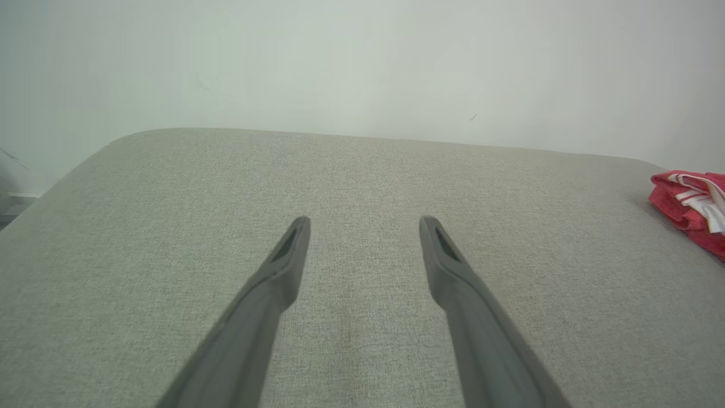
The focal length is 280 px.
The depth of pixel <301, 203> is 28 centimetres.
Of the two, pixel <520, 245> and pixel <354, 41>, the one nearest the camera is pixel <520, 245>.
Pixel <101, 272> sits 20 centimetres from the camera.
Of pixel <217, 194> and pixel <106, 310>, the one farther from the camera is pixel <217, 194>.
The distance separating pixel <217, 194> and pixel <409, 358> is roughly 23 centimetres.
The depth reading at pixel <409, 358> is 18 centimetres.
